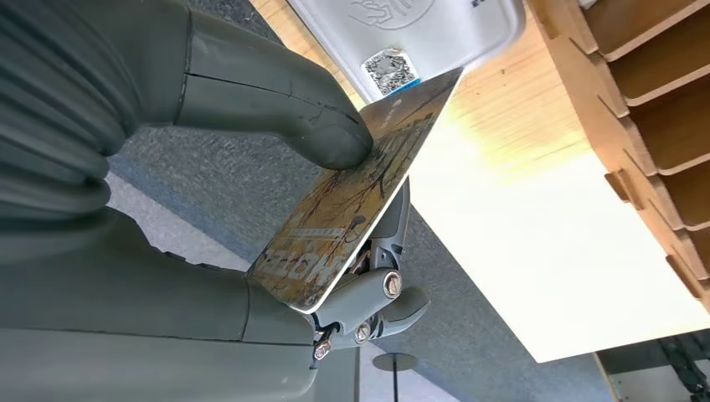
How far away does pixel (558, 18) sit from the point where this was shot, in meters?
0.133 meters

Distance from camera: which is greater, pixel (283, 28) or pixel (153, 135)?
Pixel (153, 135)

